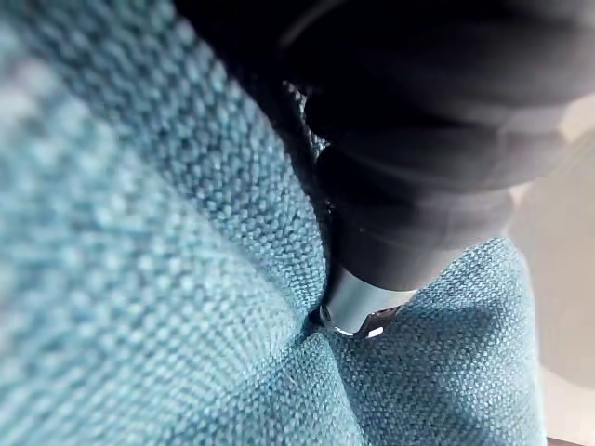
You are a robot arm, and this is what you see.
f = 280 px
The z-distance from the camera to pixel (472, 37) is two inches.
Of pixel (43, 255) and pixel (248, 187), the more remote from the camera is pixel (248, 187).
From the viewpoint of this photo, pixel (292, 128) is three inches away.
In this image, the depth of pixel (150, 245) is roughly two inches.
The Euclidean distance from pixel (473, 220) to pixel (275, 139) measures two inches.
